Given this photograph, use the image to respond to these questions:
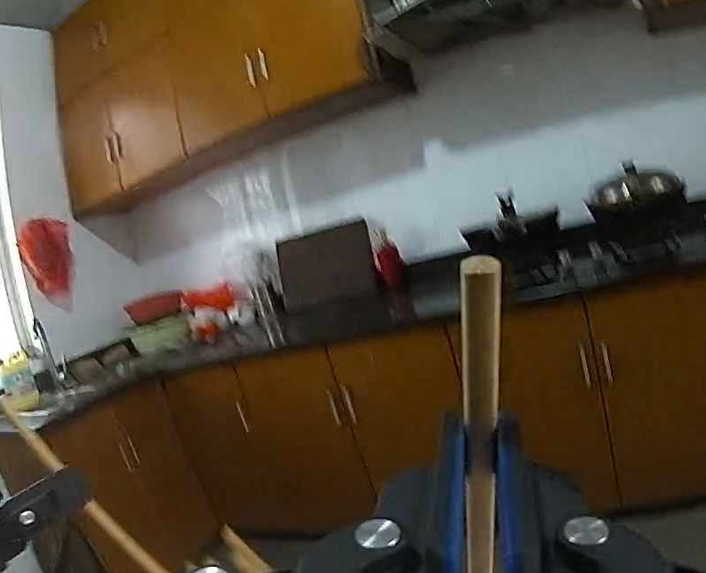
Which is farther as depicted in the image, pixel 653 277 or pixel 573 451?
pixel 573 451

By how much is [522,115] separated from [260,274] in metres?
1.231

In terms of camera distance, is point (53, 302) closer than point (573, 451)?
No

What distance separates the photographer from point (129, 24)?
2.026m

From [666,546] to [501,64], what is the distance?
1.682m

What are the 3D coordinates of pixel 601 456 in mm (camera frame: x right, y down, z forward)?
(678, 482, 1360)

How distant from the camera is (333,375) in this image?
1.644m

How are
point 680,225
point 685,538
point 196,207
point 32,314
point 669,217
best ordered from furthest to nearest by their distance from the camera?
point 196,207 → point 32,314 → point 680,225 → point 669,217 → point 685,538

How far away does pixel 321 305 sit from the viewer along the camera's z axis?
2.172 metres

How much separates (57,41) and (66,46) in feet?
0.348

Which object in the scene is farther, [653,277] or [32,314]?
[32,314]

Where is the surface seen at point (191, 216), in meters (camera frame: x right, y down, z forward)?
(-0.780, -0.328, 2.521)

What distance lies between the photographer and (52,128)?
7.545 ft

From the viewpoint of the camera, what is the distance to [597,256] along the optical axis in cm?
144.0

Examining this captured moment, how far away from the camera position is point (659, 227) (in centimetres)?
141.2

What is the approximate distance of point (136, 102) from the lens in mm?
2064

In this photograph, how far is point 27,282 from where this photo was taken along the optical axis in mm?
2096

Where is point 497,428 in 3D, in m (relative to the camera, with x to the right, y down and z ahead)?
(0.029, 0.030, 0.108)

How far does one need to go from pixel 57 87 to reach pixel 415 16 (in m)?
1.856

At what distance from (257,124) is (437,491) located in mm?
1894

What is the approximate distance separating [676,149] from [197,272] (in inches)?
82.94

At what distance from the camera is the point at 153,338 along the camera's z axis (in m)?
2.308

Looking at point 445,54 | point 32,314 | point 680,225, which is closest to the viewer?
point 680,225
